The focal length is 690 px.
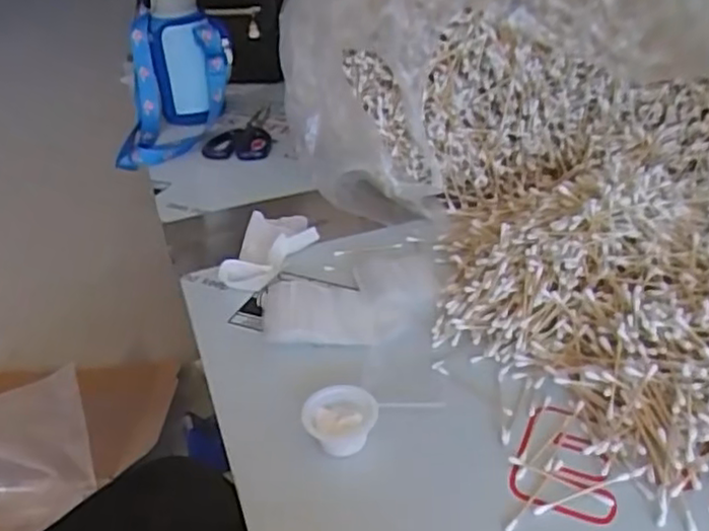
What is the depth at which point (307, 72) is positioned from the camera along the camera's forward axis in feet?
2.623

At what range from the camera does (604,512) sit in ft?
1.480

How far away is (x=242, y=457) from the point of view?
1.683ft

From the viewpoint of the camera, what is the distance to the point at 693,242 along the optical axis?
0.591m

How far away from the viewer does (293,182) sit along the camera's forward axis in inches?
32.24

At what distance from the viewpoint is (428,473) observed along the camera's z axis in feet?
1.569

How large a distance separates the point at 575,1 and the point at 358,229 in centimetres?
33.6

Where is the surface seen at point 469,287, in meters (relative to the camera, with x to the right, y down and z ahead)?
(0.100, 0.019, 0.602)

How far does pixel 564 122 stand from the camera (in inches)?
30.08

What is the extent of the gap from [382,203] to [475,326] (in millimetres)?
242

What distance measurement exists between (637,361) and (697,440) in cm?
6.6

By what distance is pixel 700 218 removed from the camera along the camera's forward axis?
0.615 m

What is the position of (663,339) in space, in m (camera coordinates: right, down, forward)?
(0.225, 0.054, 0.501)

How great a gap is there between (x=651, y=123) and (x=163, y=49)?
657 mm

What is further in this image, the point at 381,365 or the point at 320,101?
the point at 320,101

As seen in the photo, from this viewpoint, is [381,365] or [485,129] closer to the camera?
[381,365]

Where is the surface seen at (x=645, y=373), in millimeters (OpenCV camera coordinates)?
(209, 77, 494)

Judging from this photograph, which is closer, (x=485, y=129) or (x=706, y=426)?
(x=706, y=426)

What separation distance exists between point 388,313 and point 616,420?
0.202 meters

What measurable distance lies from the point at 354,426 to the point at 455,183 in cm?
35.7

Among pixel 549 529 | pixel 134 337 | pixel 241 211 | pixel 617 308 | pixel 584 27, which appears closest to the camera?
pixel 549 529

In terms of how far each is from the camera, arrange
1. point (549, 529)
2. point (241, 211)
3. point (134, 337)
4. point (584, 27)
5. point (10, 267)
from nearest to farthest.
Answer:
1. point (549, 529)
2. point (584, 27)
3. point (241, 211)
4. point (134, 337)
5. point (10, 267)

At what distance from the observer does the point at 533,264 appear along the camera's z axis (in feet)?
1.915
